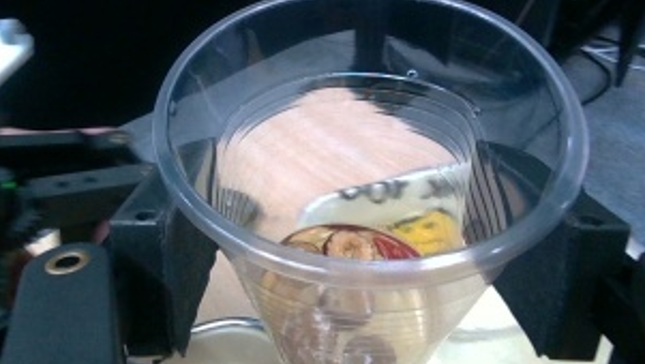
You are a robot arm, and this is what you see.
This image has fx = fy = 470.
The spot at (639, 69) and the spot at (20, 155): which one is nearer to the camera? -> the spot at (20, 155)
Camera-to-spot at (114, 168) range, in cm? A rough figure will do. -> 18 centimetres
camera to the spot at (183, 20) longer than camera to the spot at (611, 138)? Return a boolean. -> false
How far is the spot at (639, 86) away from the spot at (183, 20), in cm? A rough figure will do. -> 149 centimetres
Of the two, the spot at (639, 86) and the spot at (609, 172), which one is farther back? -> the spot at (639, 86)
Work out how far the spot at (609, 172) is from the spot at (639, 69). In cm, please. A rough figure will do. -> 59 centimetres
